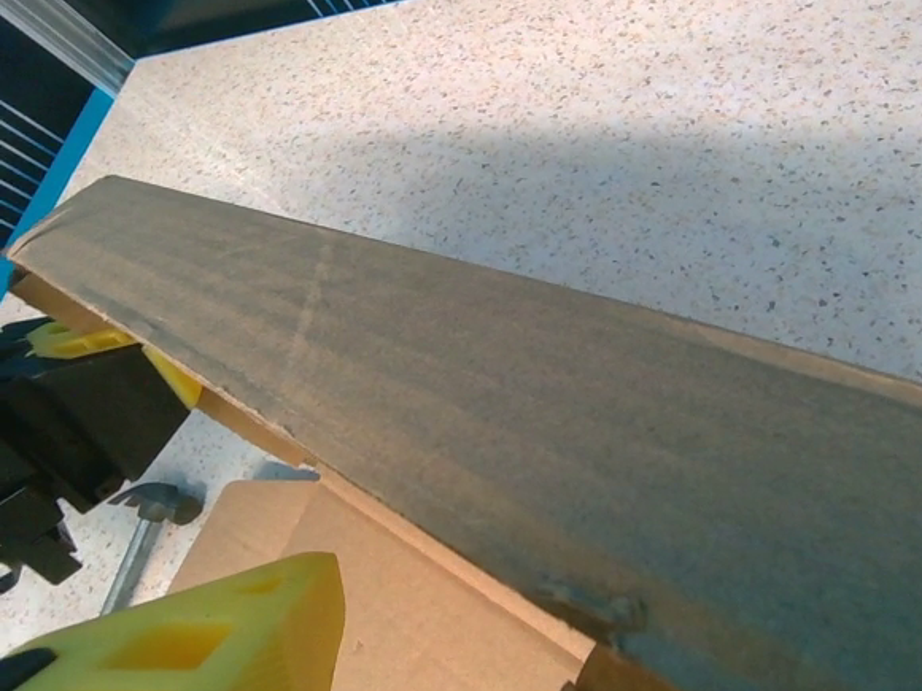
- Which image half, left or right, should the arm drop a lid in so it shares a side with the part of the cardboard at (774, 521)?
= right
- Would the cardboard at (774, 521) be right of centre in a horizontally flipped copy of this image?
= no
